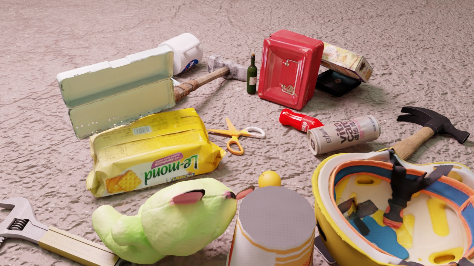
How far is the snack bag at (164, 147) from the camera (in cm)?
64.5
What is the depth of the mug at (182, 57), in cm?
93.1
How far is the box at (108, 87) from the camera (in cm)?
60.4
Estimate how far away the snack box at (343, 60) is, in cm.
84.2
